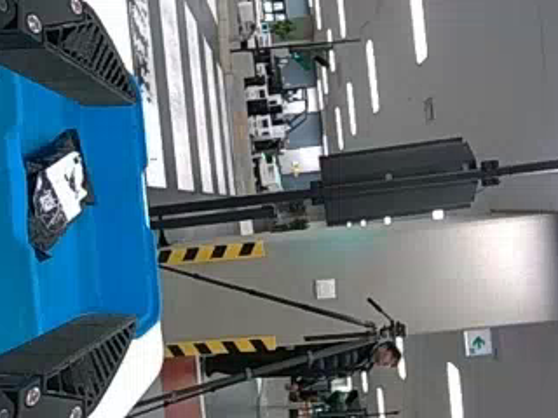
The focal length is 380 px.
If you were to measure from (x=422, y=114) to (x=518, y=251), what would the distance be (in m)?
2.689

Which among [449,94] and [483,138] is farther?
[449,94]

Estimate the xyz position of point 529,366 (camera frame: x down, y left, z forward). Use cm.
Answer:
(121.4, -192.1, 291.4)

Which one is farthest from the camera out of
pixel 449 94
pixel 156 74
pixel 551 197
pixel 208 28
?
pixel 208 28

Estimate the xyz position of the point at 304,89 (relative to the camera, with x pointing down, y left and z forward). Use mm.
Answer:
(-2608, -545, 8242)

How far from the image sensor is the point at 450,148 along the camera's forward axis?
1.821 m

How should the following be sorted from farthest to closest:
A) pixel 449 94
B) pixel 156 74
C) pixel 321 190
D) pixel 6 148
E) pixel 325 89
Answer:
pixel 325 89
pixel 449 94
pixel 156 74
pixel 321 190
pixel 6 148

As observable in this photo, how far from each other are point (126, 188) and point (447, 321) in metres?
2.489

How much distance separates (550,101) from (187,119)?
3122 millimetres

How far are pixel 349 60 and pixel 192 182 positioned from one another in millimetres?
5317

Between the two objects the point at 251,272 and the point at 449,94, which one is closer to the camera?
the point at 251,272

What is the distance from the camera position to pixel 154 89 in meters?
2.990

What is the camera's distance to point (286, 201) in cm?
175.7

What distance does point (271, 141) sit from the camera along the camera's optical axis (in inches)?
330.11

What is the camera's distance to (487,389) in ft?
11.795

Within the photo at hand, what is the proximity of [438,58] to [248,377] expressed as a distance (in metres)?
4.009

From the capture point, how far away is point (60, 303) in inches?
16.20

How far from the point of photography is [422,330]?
2483 mm

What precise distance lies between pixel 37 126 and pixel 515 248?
274.0cm

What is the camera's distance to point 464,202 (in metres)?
1.836

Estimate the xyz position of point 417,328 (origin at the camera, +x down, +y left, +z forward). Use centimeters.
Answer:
(78.3, -90.6, 248.6)

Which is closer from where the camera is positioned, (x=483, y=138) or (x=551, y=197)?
(x=551, y=197)

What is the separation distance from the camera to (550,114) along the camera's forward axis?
8.088ft
